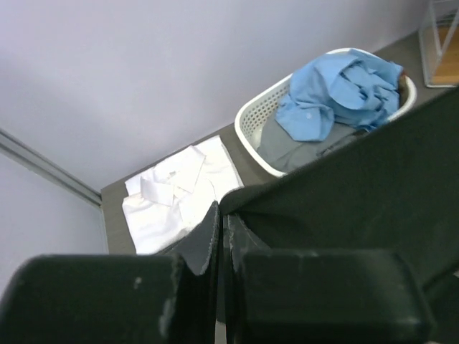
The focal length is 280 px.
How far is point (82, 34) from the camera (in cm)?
47.5
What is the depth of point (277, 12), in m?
0.577
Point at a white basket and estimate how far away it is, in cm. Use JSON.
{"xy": [251, 129], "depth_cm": 68.5}
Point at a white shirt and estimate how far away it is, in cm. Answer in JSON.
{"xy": [179, 190], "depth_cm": 65.6}
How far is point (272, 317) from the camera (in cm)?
3.4
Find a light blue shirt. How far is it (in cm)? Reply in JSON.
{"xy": [337, 89], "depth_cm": 49.6}
